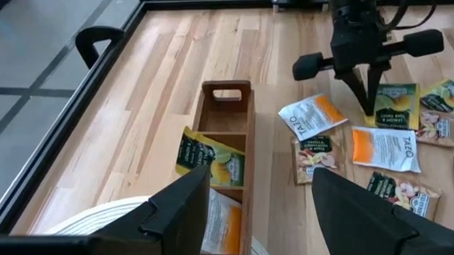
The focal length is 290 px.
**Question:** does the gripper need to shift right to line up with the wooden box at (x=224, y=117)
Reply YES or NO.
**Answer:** NO

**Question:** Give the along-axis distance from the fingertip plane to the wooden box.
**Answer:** 31.7 cm

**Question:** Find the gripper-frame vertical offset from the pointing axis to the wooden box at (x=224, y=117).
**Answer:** 7.2 cm down

